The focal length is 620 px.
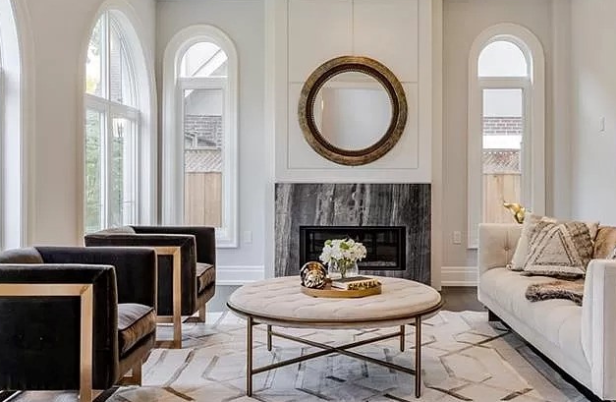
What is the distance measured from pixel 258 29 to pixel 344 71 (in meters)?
1.27

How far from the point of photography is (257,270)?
6681 mm

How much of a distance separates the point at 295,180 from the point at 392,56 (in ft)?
4.96

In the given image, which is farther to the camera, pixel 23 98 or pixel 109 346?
pixel 23 98

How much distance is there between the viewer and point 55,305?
2.68m

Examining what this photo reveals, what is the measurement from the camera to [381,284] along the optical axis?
3675 millimetres

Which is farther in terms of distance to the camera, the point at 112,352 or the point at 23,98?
the point at 23,98

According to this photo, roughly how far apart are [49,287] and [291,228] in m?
3.38

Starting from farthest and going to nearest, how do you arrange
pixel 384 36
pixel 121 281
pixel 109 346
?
pixel 384 36 → pixel 121 281 → pixel 109 346

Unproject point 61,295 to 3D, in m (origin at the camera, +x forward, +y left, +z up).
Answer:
(2.69, 1.03, -0.39)

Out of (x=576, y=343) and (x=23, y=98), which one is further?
(x=23, y=98)

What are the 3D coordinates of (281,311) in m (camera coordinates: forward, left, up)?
(3.09, 0.13, -0.54)

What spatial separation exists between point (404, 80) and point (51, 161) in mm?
3185

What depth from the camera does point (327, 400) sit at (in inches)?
124

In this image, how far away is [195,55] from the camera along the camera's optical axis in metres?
6.71

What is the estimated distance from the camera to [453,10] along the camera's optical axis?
246 inches

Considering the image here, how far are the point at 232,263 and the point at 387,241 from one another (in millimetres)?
1754

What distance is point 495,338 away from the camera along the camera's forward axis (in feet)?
14.0

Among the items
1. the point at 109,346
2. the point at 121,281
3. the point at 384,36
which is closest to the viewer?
the point at 109,346

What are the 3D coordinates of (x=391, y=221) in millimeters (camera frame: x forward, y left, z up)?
(5885, -807, -196)

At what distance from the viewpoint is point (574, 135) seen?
19.7ft

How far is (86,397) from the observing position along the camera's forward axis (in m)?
2.70

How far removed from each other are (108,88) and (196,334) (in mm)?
2443
